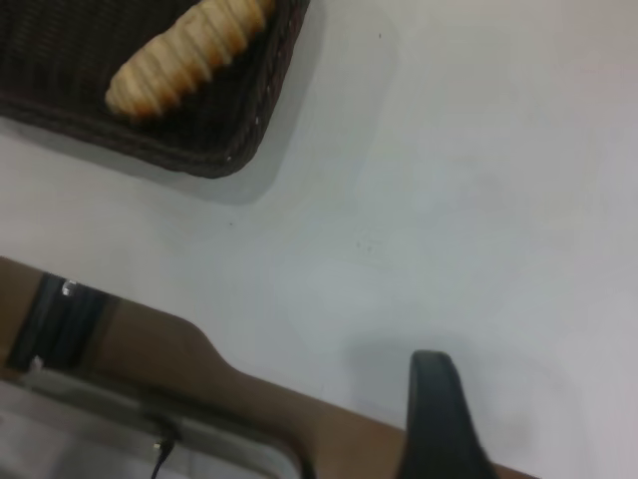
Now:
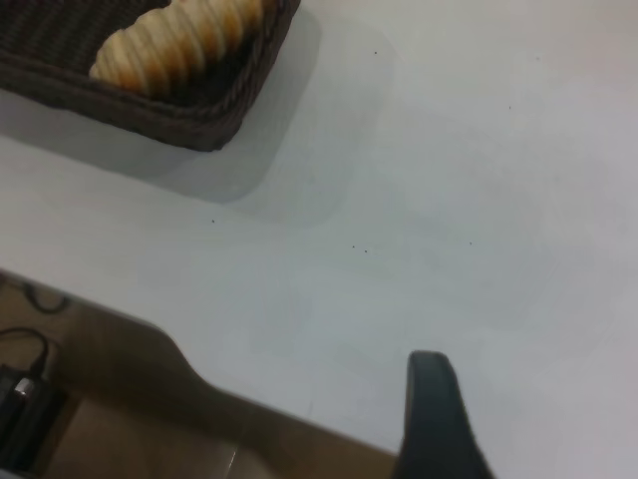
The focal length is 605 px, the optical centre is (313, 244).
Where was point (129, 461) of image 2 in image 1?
[171, 346]
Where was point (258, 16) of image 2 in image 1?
[261, 25]
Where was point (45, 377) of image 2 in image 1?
hidden
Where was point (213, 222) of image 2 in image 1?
[231, 225]
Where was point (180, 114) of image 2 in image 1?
[194, 161]
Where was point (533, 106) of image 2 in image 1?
[532, 94]
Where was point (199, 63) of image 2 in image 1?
[207, 79]
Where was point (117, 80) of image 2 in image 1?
[132, 110]
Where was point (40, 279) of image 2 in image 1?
[85, 283]
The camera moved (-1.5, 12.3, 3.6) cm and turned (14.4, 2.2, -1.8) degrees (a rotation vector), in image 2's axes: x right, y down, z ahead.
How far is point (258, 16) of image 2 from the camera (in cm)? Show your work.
Match in image 1: (261, 25)
Lens distortion: small
Corrected for the turn = (261, 25) rotated by (-14.4, -2.2, 1.8) degrees = (245, 183)
Shift in y = 183 − 16 = 167 px
Pixels from centre = 183 − 244 = -61 px
Depth = (focal length × move down − pixels from centre × move ahead) ÷ shift = (605 × 12.3 − (-61) × 3.6) ÷ 167 = (7441.5 − (-219.6)) ÷ 167 = 7661.1 ÷ 167 = 45.9 cm
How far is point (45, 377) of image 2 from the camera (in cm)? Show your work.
Match in image 1: hidden, so can't triangulate
Estimated depth ≈ 135.3 cm
